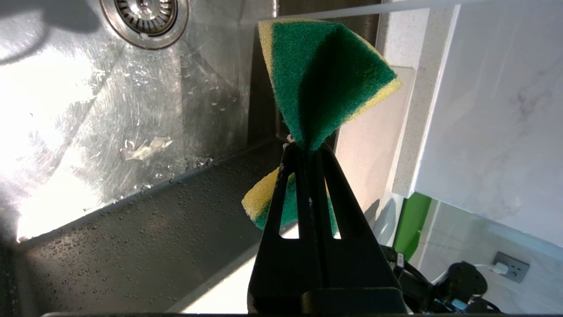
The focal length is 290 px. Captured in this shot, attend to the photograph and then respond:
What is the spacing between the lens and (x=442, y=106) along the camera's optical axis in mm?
553

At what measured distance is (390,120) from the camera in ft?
1.708

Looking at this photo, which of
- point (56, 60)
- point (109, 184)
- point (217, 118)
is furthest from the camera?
point (217, 118)

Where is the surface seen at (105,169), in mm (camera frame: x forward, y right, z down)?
(392, -244, 8)

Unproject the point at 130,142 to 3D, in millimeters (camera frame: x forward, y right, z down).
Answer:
(407, -217, -30)

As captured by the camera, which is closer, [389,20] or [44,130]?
[44,130]

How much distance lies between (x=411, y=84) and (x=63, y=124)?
56.7 centimetres

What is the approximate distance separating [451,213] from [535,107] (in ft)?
2.055

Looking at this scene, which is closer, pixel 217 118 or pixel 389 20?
pixel 389 20

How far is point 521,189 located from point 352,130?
366 millimetres

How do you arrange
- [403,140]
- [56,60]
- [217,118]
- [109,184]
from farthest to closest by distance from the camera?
[403,140] > [217,118] > [109,184] > [56,60]

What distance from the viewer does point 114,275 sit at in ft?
1.057

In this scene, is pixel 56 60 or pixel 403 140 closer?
pixel 56 60

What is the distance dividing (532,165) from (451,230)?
0.607 meters

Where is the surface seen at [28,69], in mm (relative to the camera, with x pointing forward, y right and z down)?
(310, -277, -103)

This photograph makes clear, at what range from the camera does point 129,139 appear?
0.405m

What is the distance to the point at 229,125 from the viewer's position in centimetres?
52.5

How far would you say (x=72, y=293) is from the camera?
0.989 ft

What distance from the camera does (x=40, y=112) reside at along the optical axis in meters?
0.326

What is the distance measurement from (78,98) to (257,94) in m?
0.289

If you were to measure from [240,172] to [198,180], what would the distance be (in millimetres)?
72

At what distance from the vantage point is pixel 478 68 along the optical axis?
0.493 meters

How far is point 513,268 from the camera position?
0.945 meters
